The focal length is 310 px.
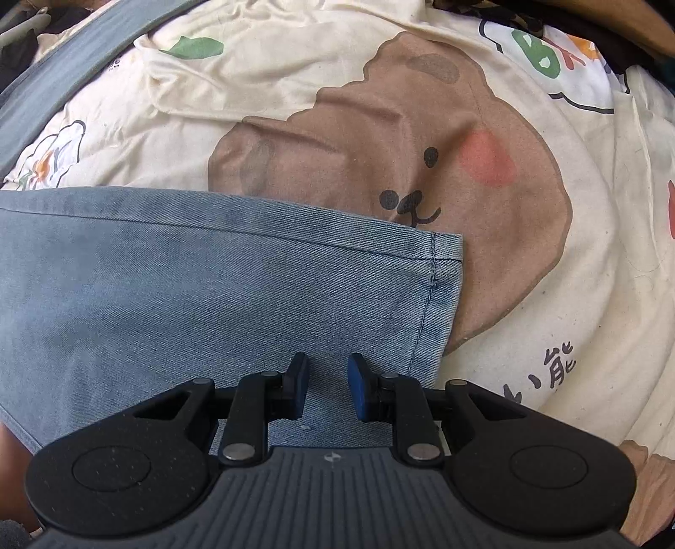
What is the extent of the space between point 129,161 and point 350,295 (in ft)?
0.592

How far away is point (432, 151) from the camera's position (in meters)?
0.143

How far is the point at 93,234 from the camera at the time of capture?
0.548ft

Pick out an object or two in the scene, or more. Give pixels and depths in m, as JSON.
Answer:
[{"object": "cream sheet", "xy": [591, 296], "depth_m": 0.119}]

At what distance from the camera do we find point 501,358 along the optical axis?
132mm

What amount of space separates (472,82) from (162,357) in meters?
0.247

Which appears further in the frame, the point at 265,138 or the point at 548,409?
the point at 265,138

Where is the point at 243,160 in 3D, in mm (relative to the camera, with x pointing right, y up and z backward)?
(-54, 73, -162)

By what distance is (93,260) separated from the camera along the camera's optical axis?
166 millimetres

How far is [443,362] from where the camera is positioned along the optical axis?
0.142 metres

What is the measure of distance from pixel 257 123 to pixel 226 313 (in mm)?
109

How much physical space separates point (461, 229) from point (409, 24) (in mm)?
145

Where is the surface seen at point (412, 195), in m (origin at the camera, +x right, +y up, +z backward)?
(0.038, 0.046, -0.148)

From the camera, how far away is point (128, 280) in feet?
0.530

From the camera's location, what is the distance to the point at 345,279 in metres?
0.150

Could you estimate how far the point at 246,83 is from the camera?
0.166 meters

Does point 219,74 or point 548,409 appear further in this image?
point 219,74
